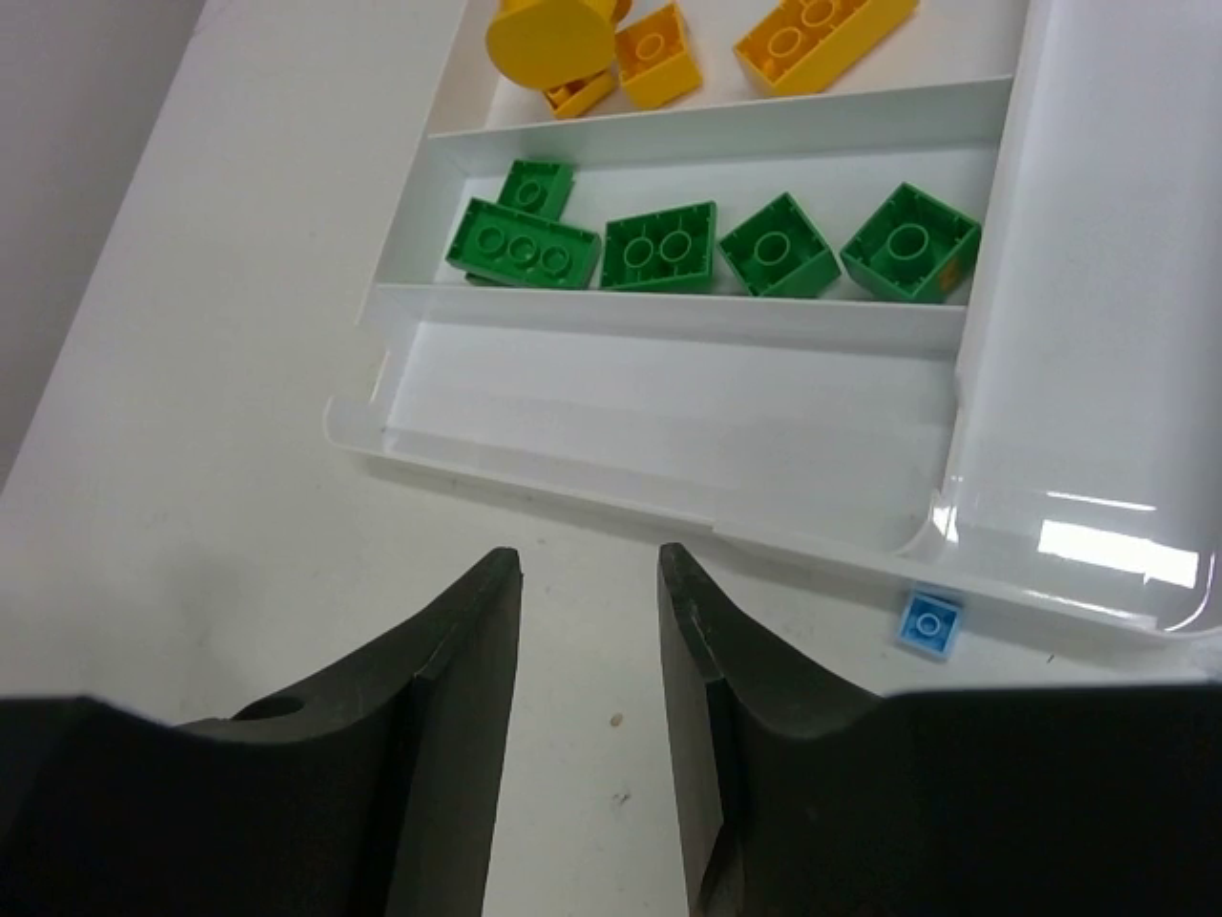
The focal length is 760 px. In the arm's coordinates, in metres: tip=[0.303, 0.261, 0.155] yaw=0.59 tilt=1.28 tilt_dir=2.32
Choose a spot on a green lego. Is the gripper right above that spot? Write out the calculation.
Green lego: pixel (913, 249)
Where the gripper would land: (779, 640)
Gap right in the picture ≈ 0.064 m
Gap up in the picture ≈ 0.121 m
Picture right, in the arm's axes = (cos(yaw), sin(yaw)) = (cos(0.59), sin(0.59)) = (0.831, 0.556)
Picture up, in the arm's axes = (-sin(yaw), cos(yaw)) = (-0.556, 0.831)
Move = gap right × picture right + gap up × picture up = 0.064 × (0.831, 0.556) + 0.121 × (-0.556, 0.831) = (-0.014, 0.136) m
New position = tip + move = (0.303, 0.261) + (-0.014, 0.136) = (0.289, 0.397) m
Length of the move = √((-0.014)² + 0.136²) = 0.137 m
Lined up (within 0.02 m)? 0.137 ≥ 0.02, so no
